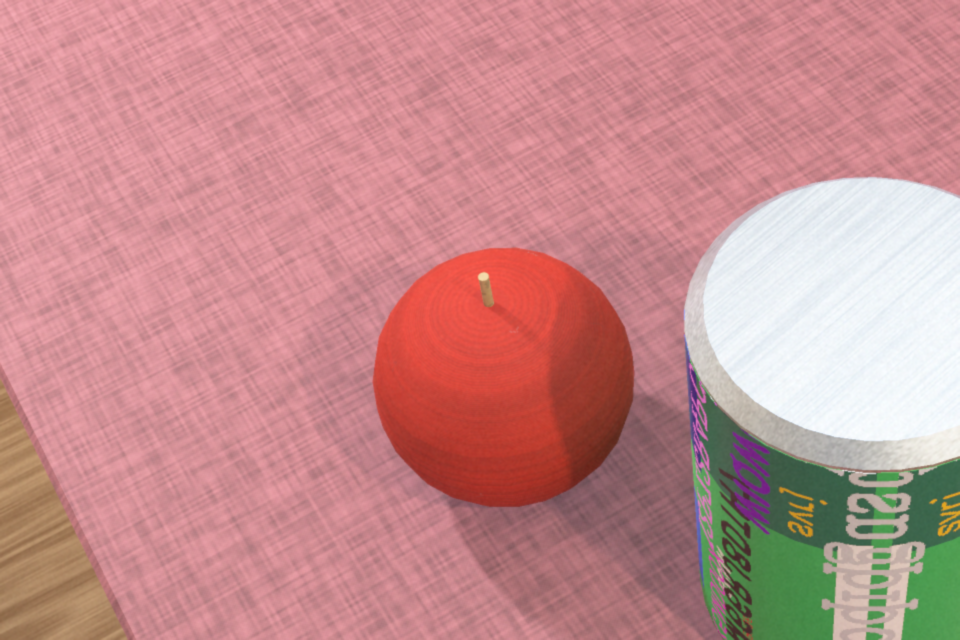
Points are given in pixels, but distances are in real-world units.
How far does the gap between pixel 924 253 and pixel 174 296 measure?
0.799ft

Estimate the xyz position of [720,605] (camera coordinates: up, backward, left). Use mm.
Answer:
(-67, -422, -56)

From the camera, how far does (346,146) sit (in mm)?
557

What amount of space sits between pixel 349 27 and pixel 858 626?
0.942ft

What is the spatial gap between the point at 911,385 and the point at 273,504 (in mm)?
196

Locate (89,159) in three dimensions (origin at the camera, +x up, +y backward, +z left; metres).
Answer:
(0.051, -0.568, 0.123)

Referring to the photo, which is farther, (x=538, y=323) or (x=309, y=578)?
(x=309, y=578)

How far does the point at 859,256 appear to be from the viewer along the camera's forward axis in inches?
14.40

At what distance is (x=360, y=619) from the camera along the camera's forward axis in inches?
17.92

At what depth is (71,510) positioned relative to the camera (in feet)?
1.599

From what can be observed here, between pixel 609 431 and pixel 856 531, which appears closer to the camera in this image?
pixel 856 531

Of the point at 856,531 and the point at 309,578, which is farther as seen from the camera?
the point at 309,578

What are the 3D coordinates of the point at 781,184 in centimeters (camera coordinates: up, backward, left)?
(3.9, -52.5, -8.8)

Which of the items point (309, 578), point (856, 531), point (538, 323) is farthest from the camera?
point (309, 578)

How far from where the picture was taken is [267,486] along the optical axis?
0.483 metres

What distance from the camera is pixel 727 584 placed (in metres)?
0.408

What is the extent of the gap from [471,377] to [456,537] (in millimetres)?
58

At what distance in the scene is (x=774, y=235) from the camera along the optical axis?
1.220 ft

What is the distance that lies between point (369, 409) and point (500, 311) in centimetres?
7.7

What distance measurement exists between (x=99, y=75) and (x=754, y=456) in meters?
0.316

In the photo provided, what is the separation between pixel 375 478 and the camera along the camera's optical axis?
1.577 feet

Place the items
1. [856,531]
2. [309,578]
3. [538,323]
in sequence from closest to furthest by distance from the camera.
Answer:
[856,531]
[538,323]
[309,578]

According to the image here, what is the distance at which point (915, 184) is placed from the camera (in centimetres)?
37.5
